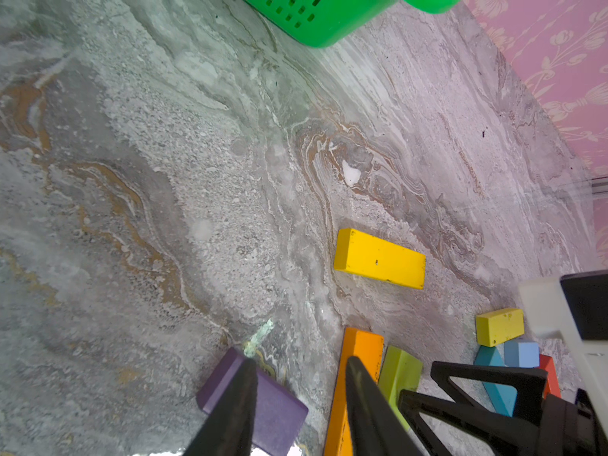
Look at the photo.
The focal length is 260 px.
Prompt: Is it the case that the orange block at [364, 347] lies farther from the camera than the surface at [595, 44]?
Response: Nope

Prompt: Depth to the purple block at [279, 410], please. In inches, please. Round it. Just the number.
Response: 6

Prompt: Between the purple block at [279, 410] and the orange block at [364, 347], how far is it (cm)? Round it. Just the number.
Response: 7

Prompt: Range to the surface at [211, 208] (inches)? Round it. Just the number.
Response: 6

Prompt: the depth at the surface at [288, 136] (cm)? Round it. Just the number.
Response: 18

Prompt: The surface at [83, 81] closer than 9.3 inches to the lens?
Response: Yep

